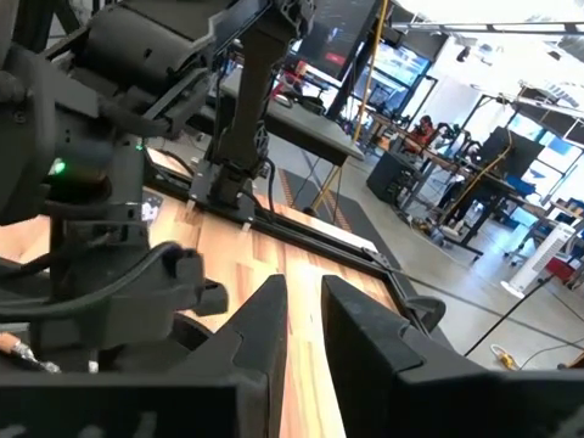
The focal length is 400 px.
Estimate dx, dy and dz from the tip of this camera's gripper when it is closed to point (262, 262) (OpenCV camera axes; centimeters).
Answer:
(-5.5, 5.2, 53.9)

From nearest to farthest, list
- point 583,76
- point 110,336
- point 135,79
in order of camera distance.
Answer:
point 110,336
point 135,79
point 583,76

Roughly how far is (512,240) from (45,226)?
5.629m

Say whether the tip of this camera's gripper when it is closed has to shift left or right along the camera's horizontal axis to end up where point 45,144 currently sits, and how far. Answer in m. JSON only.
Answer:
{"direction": "left", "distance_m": 0.113}

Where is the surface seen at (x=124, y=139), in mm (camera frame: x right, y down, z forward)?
(-103, -49, 235)

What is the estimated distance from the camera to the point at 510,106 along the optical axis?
5.216 metres

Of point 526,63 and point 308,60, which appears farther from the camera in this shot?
point 526,63

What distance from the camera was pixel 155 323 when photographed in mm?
218

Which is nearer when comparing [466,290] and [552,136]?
[466,290]

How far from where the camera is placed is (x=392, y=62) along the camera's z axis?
5458mm

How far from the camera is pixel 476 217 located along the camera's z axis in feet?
15.341

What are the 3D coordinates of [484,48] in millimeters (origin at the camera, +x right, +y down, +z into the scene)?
(2453, -2183, 5133)

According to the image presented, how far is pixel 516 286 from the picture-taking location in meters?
4.341

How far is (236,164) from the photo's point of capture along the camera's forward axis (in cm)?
68.8

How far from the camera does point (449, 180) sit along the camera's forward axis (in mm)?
4737

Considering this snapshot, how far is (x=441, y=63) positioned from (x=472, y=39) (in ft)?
1.485

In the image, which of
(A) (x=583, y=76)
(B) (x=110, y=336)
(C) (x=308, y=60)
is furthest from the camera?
(A) (x=583, y=76)

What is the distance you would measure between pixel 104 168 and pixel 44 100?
0.187ft

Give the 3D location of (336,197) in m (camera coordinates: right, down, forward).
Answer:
(0.464, -0.226, 4.225)

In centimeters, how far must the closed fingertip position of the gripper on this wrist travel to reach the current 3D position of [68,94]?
15.7

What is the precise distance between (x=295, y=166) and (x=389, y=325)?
12.489ft

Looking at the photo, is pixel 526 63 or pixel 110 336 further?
pixel 526 63

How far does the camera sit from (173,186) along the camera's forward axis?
2.263 ft

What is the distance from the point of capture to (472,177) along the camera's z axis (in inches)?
169.95

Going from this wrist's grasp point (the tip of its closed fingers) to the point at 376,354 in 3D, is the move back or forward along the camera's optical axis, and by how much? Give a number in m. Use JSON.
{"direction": "back", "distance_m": 0.045}

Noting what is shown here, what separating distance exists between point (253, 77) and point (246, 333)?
507mm

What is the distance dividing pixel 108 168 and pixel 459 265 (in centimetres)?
458.7
